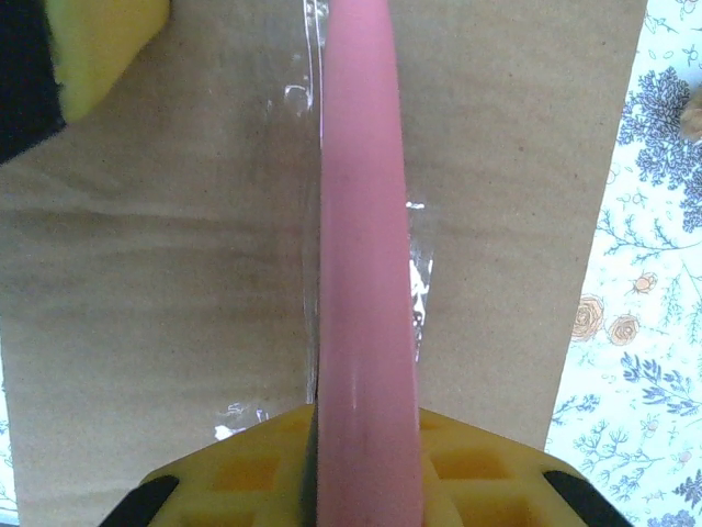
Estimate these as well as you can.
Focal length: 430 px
> Give an estimate of the distance between pixel (645, 410) and pixel (642, 475).
(A) 129 mm
(B) 37 mm
(C) 69 mm
(C) 69 mm
> Report the depth value at pixel (610, 401).
(A) 168 mm
(B) 346 mm
(C) 241 mm
(B) 346 mm
> Tell me how far into the scene pixel (667, 377) sits, measured from the camera.
(A) 642 mm
(B) 1170 mm
(C) 2132 mm
(D) 353 mm
(D) 353 mm
